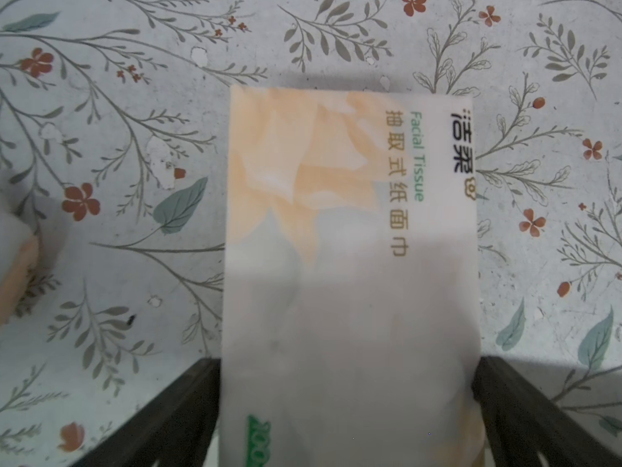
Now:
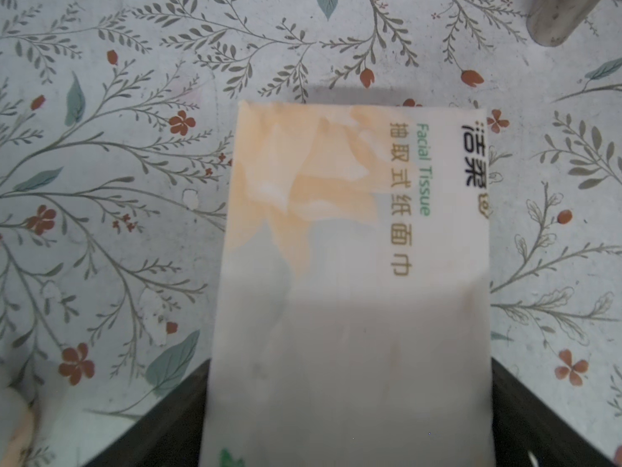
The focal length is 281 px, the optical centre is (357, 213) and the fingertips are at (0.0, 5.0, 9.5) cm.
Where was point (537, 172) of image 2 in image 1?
[520, 63]
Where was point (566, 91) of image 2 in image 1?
out of view
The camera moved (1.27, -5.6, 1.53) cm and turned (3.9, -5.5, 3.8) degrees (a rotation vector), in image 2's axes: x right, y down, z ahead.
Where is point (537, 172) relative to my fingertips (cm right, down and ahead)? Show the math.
Same point in image 1: (520, 63)
Lens distortion: small
Corrected for the turn = (520, 63) rotated by (-3.9, 5.5, -3.8) degrees = (541, 67)
Parallax in y = 67 - 172 = -105 px
Pixels from centre = 67 - 213 = -146 px
Depth = (focal length * move down - pixels from centre * move ahead) / parallax = (281 * (-5.6) - (-146) * 1.53) / (-105) = (-1573.6 - (-223.38)) / (-105) = -1350.22 / (-105) = 12.9 cm
Right of the camera = (x - centre x) * depth / focal length = (537 - 357) * 12.9 / 281 = 8.3 cm
Down from the camera = (y - centre y) * depth / focal length = (172 - 213) * 12.9 / 281 = -1.9 cm
Offset = (right, down, depth) - fingertips = (8.3, -1.9, 12.9) - (0.0, 5.0, 9.5) = (8.3, -6.9, 3.4) cm
Between the fingers? no
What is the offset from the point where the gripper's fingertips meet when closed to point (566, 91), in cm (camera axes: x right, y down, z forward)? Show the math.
Same point in image 1: out of view, so can't triangulate
Estimated depth ≈ 14.4 cm
Right of the camera ≈ 10.8 cm
Down from the camera ≈ -5.9 cm
Offset = (right, down, depth) - fingertips = (10.8, -5.9, 14.4) - (0.0, 5.0, 9.5) = (10.8, -10.9, 4.9) cm
Between the fingers? no
